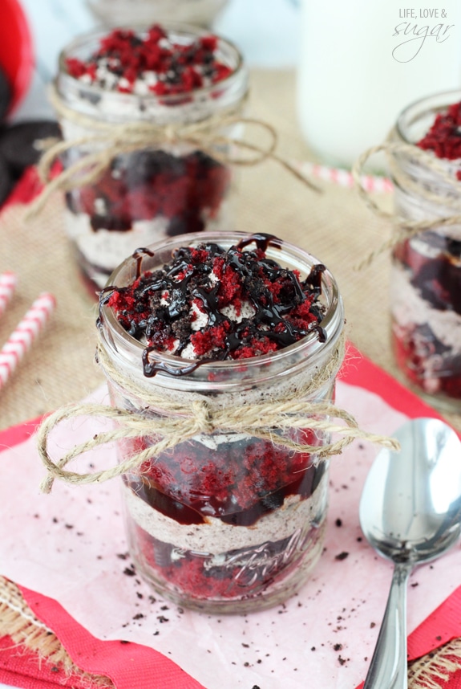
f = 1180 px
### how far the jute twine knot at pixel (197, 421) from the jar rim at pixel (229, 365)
1.8 cm

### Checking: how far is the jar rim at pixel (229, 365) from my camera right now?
32.6 cm

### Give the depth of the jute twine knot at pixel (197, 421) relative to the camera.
32.6 cm

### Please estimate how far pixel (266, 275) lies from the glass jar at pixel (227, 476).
6.1 cm

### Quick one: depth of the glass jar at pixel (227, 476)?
34.6 cm

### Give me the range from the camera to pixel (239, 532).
35.8 cm

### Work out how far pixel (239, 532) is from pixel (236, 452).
3.0 cm

